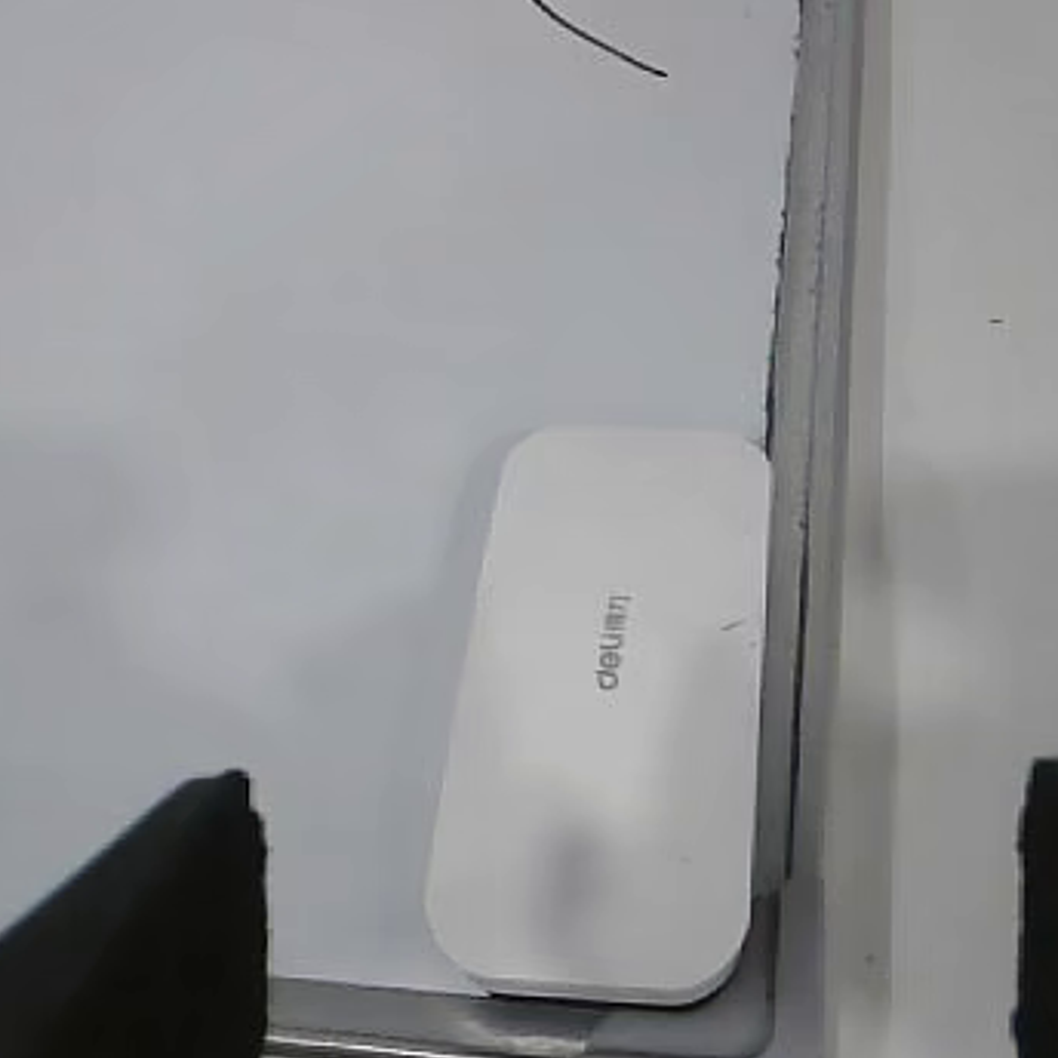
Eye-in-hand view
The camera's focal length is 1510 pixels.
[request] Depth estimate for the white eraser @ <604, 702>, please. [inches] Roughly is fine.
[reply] around 12 in
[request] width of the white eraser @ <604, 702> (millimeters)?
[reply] around 63 mm
